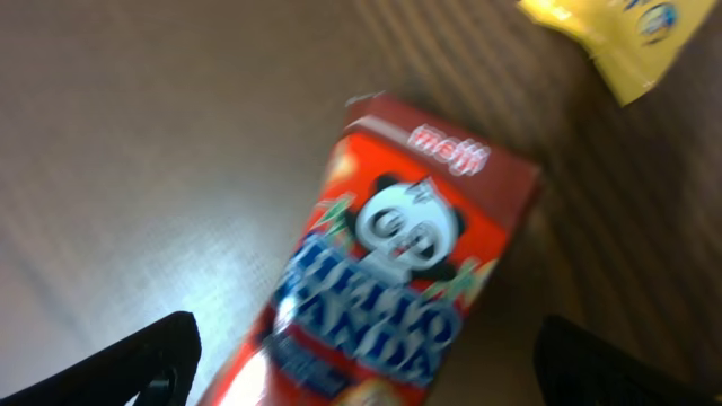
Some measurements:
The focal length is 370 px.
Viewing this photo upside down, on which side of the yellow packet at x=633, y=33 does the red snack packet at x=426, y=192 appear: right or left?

right

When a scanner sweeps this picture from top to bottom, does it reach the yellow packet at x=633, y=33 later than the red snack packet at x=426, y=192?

no

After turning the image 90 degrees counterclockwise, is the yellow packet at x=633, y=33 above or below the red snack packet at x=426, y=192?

above

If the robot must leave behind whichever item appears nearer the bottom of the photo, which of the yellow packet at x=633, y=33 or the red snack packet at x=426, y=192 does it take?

the yellow packet

